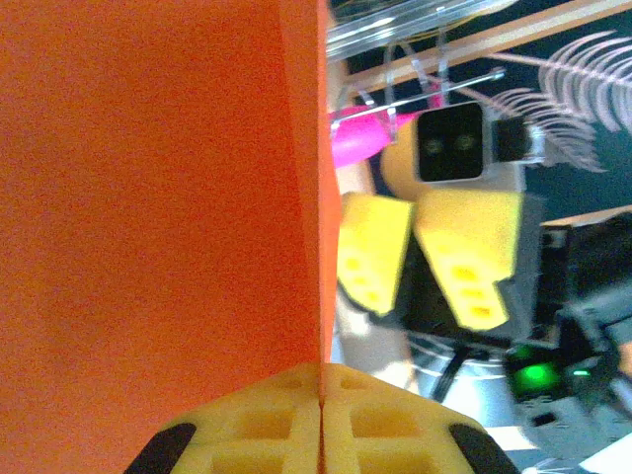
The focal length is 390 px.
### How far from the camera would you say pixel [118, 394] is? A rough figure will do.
7 inches

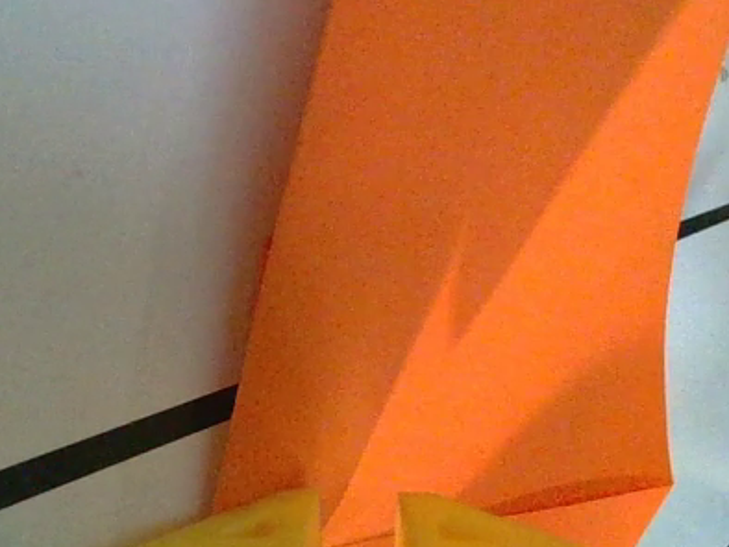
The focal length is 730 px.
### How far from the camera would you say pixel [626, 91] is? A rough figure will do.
5 inches

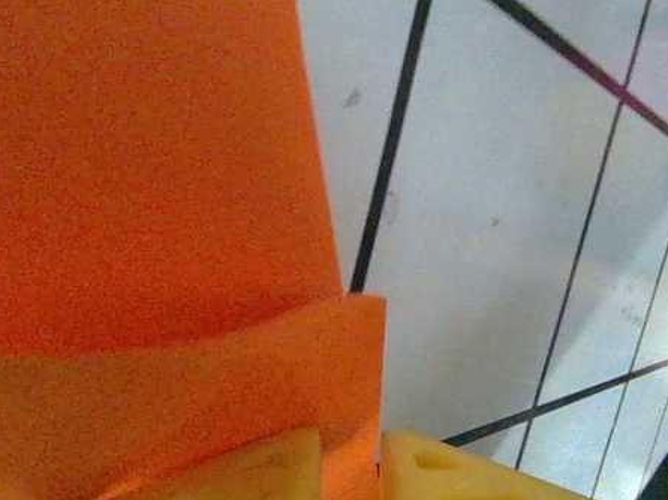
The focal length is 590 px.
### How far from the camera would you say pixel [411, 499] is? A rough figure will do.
3 inches

